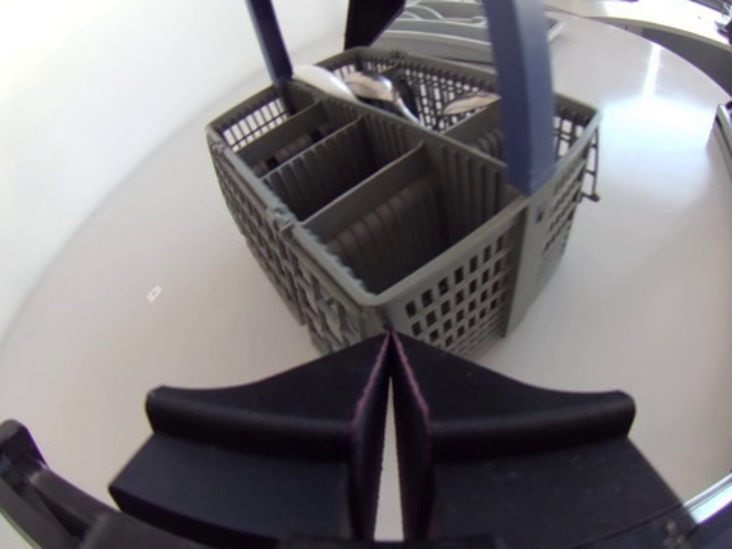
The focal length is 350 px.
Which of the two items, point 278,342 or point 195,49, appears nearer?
point 278,342

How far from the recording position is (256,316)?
0.259m

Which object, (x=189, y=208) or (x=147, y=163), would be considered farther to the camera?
(x=147, y=163)

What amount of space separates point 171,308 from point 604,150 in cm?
45.2

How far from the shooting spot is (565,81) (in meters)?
0.365

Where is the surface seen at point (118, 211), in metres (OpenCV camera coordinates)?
(-0.410, -0.094, 0.455)

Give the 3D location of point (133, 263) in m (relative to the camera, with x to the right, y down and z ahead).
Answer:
(-0.284, -0.008, 0.352)

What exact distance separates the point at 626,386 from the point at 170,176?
0.597 m

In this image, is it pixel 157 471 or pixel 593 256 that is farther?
pixel 593 256

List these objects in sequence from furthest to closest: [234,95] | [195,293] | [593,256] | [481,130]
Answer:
[234,95] > [195,293] > [593,256] > [481,130]

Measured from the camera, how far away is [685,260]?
0.600 feet

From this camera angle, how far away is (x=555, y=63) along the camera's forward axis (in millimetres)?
405

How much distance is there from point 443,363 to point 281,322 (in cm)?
19.6

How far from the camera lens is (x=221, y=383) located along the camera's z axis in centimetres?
23.0

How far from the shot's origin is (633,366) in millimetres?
160

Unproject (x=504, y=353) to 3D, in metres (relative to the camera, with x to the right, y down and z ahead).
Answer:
(0.083, 0.049, 0.194)

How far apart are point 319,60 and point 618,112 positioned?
578 millimetres

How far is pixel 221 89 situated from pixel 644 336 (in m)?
0.823

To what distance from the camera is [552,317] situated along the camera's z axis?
19.8 cm

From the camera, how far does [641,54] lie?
0.397m

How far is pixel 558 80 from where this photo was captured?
372 millimetres

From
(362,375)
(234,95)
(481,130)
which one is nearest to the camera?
(362,375)

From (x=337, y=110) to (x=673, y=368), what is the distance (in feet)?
0.910
